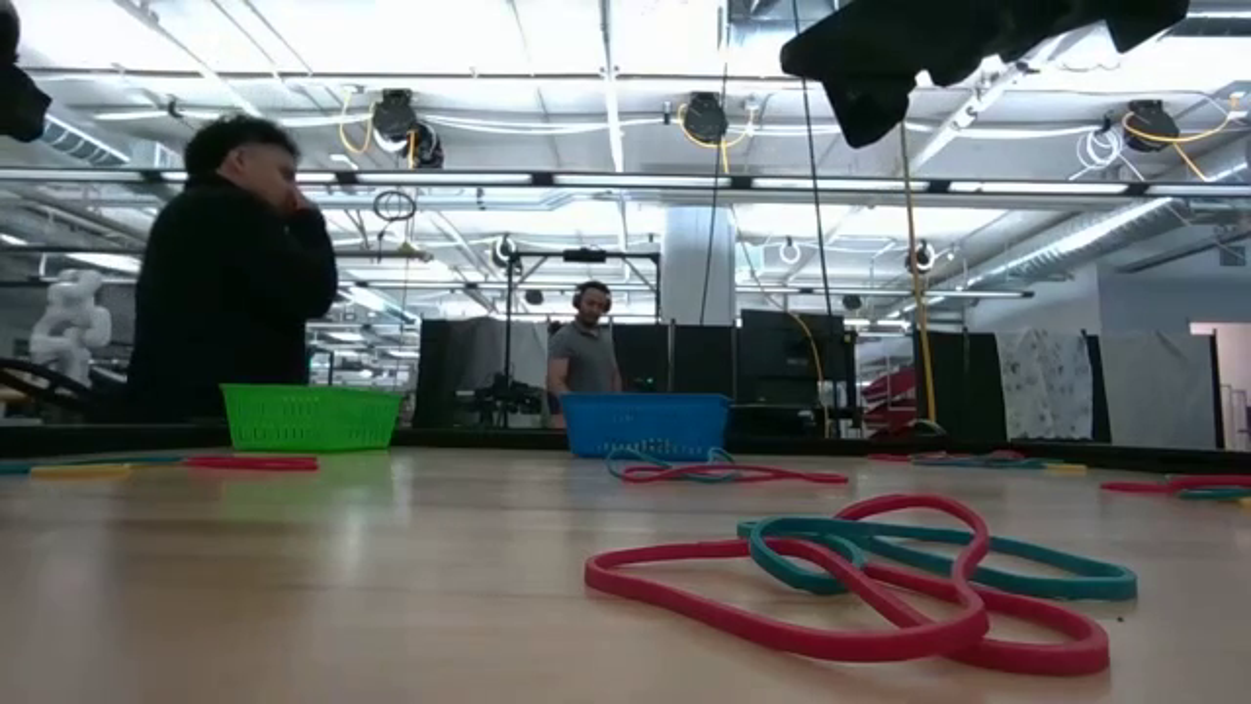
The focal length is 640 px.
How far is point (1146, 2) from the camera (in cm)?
33.6
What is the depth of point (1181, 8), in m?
0.325
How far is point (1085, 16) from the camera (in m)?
0.328
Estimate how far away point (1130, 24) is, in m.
0.347
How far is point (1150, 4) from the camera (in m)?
0.334
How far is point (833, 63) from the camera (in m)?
0.307
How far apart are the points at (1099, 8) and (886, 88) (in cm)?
11.5
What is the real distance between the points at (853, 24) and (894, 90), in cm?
4.8
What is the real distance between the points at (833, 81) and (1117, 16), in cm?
17.6
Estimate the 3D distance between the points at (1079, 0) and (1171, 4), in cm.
6.3
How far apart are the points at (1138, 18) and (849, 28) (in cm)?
17.5
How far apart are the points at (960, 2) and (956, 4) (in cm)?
0.2
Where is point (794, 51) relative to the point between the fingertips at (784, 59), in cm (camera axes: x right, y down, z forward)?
0.4, -0.2, -0.4
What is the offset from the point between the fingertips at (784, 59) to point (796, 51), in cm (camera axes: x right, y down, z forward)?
0.5, -0.2, -0.5
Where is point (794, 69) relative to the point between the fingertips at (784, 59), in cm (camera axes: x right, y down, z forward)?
0.5, 0.5, 0.0
